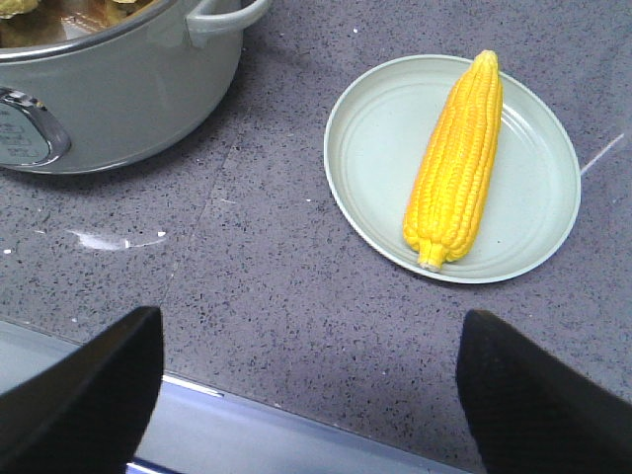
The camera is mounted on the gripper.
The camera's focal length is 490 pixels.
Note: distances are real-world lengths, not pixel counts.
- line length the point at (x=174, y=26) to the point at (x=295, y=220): 0.157 m
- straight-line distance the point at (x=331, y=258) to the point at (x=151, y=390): 0.251 m
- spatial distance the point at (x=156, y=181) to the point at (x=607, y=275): 0.348 m
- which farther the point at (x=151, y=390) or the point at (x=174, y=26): The point at (x=174, y=26)
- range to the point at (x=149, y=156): 0.347 m
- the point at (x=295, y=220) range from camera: 0.368 m
